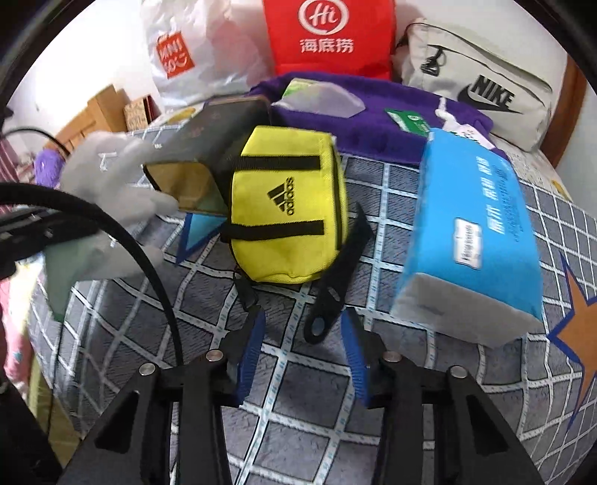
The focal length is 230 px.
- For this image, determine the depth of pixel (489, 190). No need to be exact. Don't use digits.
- four inches
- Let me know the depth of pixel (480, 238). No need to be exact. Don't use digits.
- four inches
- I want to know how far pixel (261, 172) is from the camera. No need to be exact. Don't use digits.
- six inches
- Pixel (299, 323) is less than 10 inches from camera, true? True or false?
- true
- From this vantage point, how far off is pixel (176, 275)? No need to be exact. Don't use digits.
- six inches
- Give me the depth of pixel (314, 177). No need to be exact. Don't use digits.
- six inches
